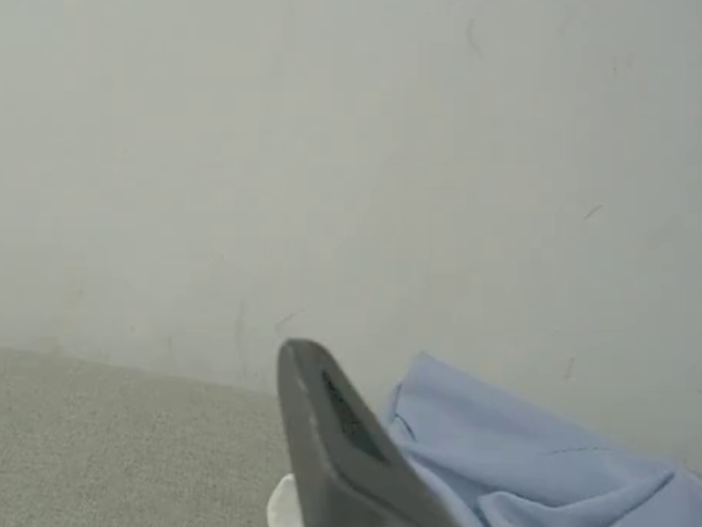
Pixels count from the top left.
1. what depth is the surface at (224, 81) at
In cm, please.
53.6
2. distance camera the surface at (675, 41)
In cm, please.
55.8
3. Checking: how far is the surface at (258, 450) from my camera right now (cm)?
41.3
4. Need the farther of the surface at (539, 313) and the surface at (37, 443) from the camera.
surface at (539, 313)
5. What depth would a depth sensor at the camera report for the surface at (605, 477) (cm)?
35.8
